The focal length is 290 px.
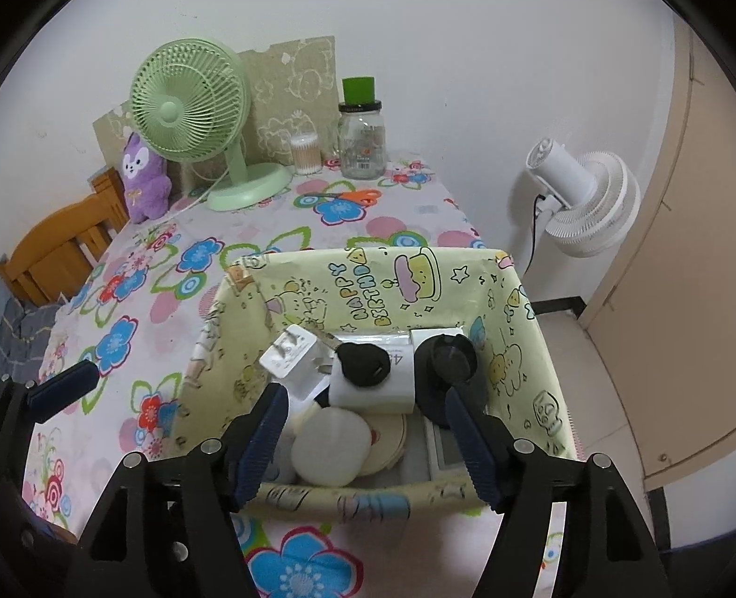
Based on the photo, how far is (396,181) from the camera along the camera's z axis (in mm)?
474

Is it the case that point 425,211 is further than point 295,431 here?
Yes

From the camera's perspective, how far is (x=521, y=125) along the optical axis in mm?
535

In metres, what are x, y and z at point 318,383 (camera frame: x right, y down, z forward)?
(-0.039, 0.066, 0.218)

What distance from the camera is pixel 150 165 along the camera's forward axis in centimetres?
41.8

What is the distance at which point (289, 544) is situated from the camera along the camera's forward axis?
0.462ft

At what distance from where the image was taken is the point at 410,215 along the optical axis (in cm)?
39.5

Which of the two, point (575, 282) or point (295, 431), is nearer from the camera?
point (295, 431)

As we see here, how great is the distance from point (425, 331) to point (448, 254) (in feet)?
0.23

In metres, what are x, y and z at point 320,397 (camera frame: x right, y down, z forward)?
(-0.036, 0.073, 0.204)

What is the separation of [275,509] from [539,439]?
130 millimetres

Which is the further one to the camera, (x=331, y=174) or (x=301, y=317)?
(x=331, y=174)

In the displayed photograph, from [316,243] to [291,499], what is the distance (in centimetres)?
30.9

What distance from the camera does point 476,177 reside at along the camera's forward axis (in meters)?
0.64

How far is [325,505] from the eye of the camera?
0.09 m

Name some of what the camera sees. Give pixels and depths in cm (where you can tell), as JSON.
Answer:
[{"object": "cotton-swab tub", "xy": [305, 153], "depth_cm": 49.1}, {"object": "white plug adapter", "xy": [289, 355], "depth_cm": 19.0}, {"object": "wooden chair", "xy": [55, 247]}, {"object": "white block", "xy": [397, 387], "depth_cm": 17.7}, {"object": "white fan", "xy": [584, 200], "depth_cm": 47.1}, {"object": "purple plush", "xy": [144, 177], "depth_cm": 42.2}]

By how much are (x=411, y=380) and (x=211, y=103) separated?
0.41m

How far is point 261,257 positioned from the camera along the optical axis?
18.7 cm
